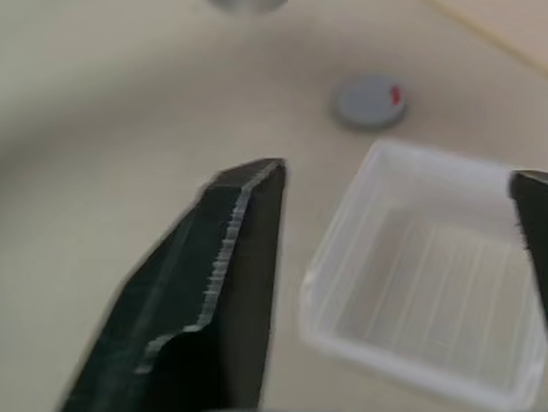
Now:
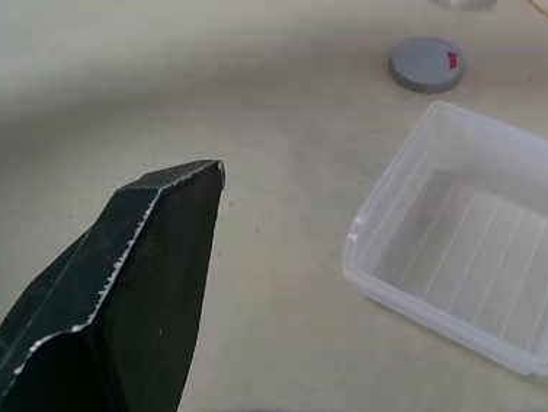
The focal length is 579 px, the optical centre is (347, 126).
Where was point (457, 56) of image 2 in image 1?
[400, 90]
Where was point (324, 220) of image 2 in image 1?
[281, 281]
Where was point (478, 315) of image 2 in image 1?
[450, 358]
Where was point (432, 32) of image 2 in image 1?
[372, 69]
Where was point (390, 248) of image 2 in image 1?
[352, 300]
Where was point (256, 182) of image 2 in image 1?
hidden
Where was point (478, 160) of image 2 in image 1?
[431, 195]
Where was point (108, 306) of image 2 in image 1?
on the gripper
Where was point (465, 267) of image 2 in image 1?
[431, 308]
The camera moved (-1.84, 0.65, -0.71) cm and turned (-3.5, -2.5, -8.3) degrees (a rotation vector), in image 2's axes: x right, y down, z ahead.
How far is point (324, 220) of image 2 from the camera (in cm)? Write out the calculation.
Same point in image 1: (281, 281)
Lens distortion: small
Without the rotation = (281, 281) rotated by (3.5, 2.5, 8.3) degrees = (288, 234)
Disparity in x = 288 - 324 = -36 px
Pixels from centre = 288 - 347 = -59 px
Depth = (focal length * move right - pixels from centre * move ahead) / disparity = (579 * (-1.84) - (-59) * (-0.71)) / (-36) = (-1065.36 - 41.89) / (-36) = -1107.25 / (-36) = 30.8 cm
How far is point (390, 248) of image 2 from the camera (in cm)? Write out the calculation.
Same point in image 1: (352, 300)
Lens distortion: small
Without the rotation = (352, 300) rotated by (3.5, 2.5, 8.3) degrees = (355, 263)
Disparity in x = 355 - 390 = -35 px
Pixels from centre = 355 - 347 = 8 px
Depth = (focal length * move right - pixels from centre * move ahead) / disparity = (579 * (-1.84) - 8 * (-0.71)) / (-35) = (-1065.36 - (-5.68)) / (-35) = -1059.68 / (-35) = 30.3 cm
